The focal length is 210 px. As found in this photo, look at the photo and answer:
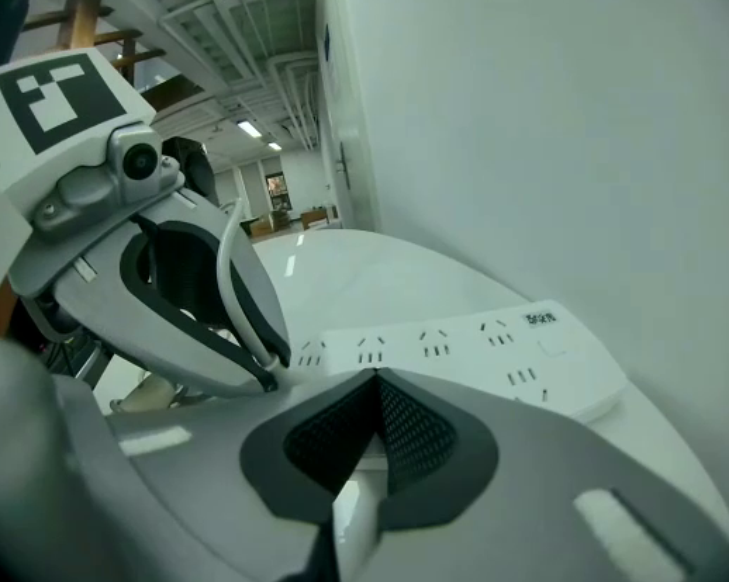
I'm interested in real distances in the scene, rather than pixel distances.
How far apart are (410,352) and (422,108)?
1.109ft

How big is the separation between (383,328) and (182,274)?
133 millimetres

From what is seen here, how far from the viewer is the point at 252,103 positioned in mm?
2116

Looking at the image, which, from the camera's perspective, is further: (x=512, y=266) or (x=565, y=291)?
(x=512, y=266)

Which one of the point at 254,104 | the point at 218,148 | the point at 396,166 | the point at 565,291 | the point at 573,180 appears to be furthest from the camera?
the point at 218,148

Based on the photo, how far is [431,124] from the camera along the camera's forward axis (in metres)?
0.245

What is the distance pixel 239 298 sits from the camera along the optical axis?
97 mm

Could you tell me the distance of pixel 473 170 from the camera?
201 mm

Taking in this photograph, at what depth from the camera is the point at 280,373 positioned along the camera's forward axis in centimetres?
10.2

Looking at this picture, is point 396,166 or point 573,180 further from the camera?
point 396,166

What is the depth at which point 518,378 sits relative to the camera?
0.110m

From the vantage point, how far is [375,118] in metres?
0.458

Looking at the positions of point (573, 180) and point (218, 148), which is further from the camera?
point (218, 148)

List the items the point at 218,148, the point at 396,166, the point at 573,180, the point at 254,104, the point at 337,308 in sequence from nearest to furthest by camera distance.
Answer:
the point at 573,180, the point at 337,308, the point at 396,166, the point at 254,104, the point at 218,148

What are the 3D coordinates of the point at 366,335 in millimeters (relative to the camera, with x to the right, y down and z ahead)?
(1, 32, 154)

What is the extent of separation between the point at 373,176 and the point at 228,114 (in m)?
3.423

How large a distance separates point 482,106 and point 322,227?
336.7 centimetres

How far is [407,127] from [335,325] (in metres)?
0.360

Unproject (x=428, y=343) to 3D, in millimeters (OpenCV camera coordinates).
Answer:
(43, 36, 140)

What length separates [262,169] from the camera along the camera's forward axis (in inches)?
134.19

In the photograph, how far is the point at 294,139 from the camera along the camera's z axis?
3.126 m

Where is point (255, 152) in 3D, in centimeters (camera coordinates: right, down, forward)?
(-201.5, -243.2, 317.1)

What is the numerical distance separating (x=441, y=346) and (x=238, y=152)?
15.446 feet
